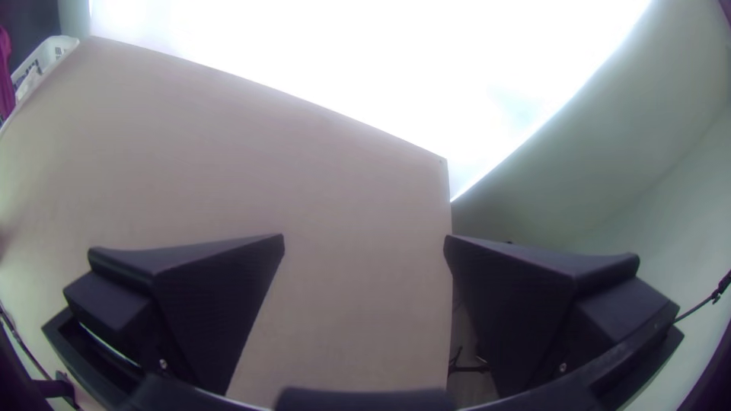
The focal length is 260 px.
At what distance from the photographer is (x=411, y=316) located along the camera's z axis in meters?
0.375

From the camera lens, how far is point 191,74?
1.529 ft

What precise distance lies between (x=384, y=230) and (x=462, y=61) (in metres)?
0.497

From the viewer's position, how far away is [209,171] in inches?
14.82

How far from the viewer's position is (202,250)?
0.061m

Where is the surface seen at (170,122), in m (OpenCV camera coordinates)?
(-0.371, -0.099, 0.386)

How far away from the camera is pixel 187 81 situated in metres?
0.452

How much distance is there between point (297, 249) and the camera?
37.0 cm

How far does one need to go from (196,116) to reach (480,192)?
3.297 feet

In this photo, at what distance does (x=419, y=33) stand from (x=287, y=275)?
2.034 ft

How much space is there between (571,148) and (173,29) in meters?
1.482

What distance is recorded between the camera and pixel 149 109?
37.7 centimetres

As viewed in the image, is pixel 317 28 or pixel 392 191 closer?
pixel 392 191

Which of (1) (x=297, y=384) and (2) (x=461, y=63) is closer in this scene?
(1) (x=297, y=384)

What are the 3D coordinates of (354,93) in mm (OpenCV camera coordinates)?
(-36, -248, 771)

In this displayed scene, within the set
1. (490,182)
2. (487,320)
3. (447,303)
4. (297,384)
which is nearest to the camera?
(487,320)

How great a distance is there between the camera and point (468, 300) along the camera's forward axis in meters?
0.083

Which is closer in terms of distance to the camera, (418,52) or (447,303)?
(447,303)

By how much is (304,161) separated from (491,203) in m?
0.888

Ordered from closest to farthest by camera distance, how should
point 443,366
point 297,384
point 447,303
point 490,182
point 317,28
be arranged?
point 297,384, point 443,366, point 447,303, point 317,28, point 490,182

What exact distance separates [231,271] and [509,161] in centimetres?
96.6

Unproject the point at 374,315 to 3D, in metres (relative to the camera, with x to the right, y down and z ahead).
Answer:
(0.012, 0.213, 0.355)

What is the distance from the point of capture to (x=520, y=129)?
0.742 meters
